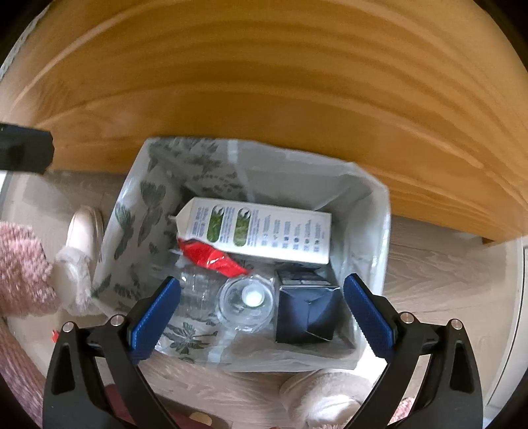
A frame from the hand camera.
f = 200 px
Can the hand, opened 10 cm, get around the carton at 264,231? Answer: yep
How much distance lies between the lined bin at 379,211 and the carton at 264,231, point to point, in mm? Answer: 150 mm
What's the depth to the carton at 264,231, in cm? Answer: 26.9 cm
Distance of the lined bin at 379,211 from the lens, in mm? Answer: 162 mm
